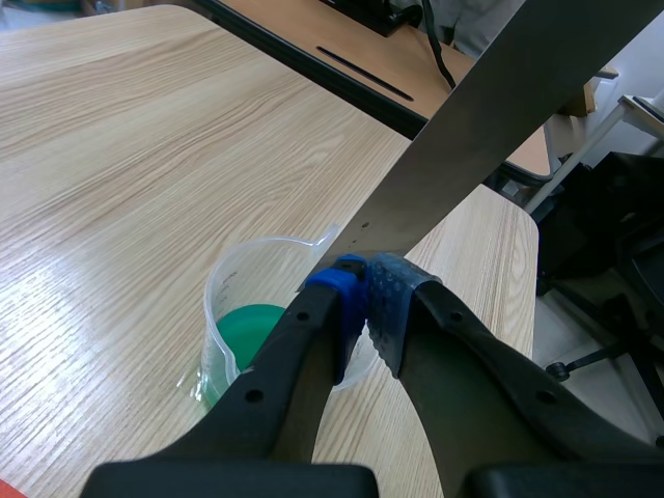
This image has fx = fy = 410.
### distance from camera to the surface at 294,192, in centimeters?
40.1 centimeters.

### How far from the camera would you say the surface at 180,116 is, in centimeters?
41.4 centimeters.

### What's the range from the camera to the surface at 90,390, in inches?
8.9 inches.

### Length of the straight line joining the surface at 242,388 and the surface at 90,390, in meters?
0.205 meters.

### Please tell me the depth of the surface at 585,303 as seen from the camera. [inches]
69.1 inches.

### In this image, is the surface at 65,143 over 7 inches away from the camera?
Yes.

